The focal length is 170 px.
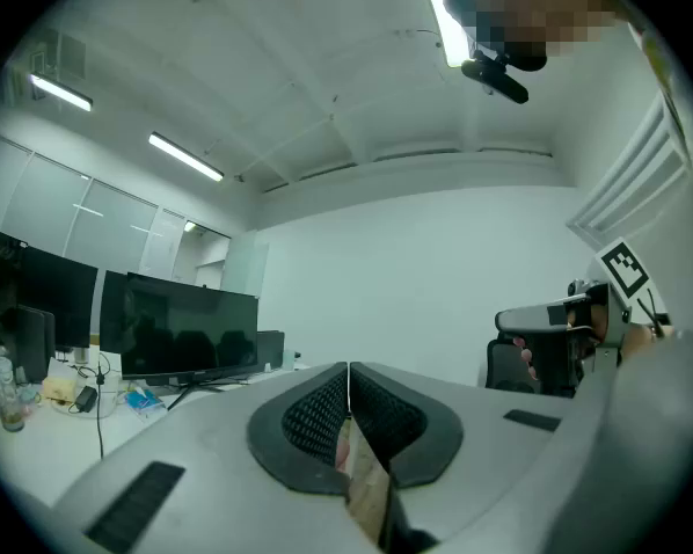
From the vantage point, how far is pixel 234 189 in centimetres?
280.1

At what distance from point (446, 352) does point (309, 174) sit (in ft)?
10.911

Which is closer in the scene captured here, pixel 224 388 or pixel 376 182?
pixel 224 388

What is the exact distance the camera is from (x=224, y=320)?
0.671 m

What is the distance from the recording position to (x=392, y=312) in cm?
161.8

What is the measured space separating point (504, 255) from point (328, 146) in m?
2.693

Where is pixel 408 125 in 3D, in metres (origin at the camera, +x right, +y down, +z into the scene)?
(0.802, -1.941, 1.759)

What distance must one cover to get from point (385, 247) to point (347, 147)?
177.7cm

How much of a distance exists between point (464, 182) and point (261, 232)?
3164 millimetres

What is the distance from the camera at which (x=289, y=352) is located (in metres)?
1.034

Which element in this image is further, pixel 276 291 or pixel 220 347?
pixel 276 291

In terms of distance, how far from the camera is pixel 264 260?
262.9 cm

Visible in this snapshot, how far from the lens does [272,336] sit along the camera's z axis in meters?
1.010

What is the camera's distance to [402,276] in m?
1.661

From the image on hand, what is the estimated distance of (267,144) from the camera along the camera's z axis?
2.218 metres

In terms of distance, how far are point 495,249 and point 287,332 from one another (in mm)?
2450

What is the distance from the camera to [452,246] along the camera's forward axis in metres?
1.524

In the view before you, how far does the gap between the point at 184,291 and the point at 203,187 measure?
2953 mm

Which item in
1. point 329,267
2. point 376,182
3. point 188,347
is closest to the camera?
point 188,347

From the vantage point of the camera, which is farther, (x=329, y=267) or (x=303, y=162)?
(x=303, y=162)

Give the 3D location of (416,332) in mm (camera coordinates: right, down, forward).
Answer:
(632, 497, 1478)

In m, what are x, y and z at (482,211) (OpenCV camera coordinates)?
(1.383, -0.664, 1.458)

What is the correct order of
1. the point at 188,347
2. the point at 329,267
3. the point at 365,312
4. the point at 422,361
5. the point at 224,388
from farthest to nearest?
the point at 329,267 → the point at 365,312 → the point at 422,361 → the point at 224,388 → the point at 188,347
